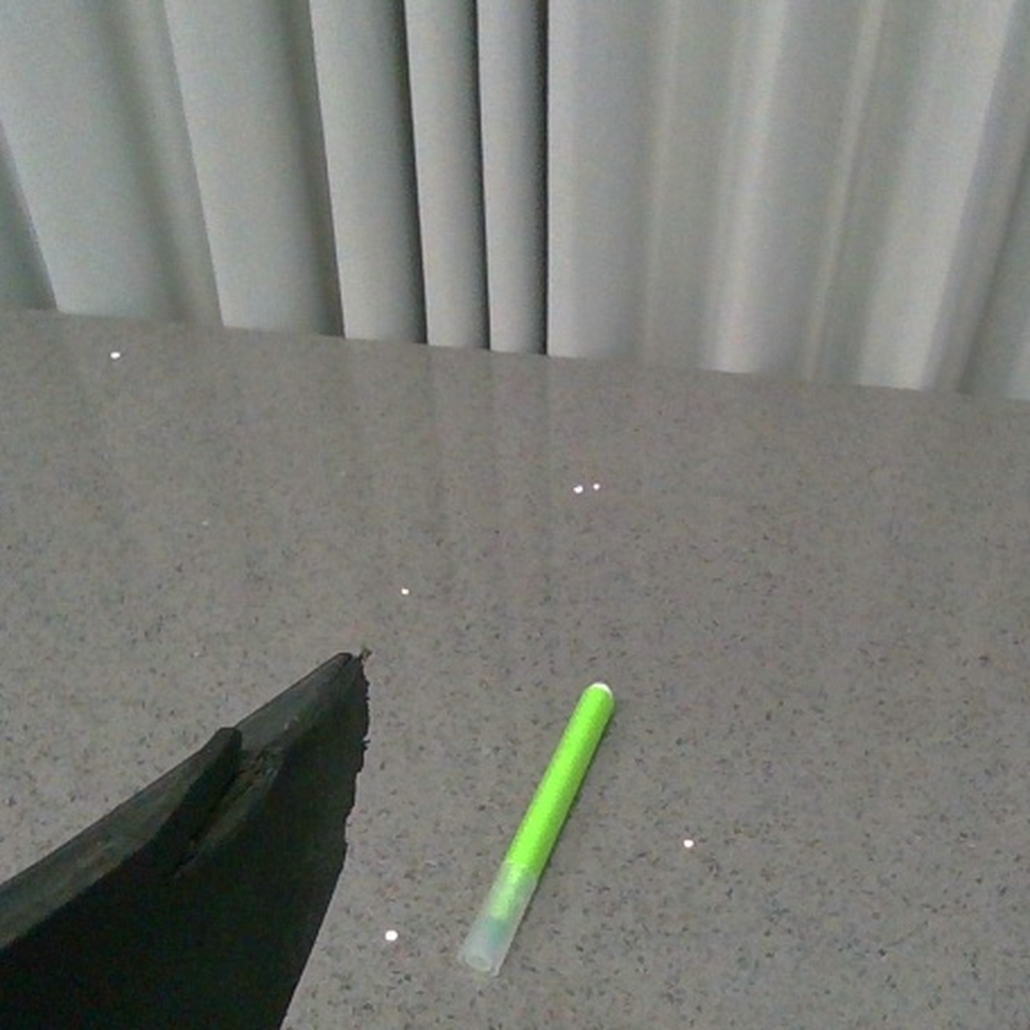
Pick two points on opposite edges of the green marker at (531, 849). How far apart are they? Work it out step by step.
True size: about 12.9 cm
Opposite edges: (476, 967), (608, 687)
Size in pixels = sqrt((608 - 476)^2 + (967 - 687)^2) = 310 px
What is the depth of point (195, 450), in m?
0.586
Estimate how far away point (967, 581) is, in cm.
50.4
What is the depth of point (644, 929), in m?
0.322
